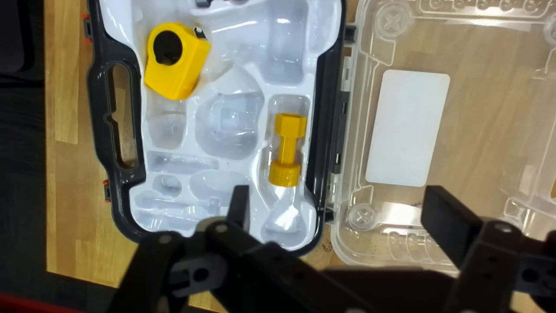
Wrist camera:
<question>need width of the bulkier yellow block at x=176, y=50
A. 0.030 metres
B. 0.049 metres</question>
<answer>B. 0.049 metres</answer>
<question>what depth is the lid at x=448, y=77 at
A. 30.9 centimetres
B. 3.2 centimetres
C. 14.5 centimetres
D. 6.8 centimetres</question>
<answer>A. 30.9 centimetres</answer>
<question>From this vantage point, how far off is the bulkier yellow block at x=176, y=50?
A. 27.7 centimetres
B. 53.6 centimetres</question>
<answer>A. 27.7 centimetres</answer>
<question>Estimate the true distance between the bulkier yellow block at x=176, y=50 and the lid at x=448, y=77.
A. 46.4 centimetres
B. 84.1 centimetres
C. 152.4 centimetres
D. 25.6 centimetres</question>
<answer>D. 25.6 centimetres</answer>
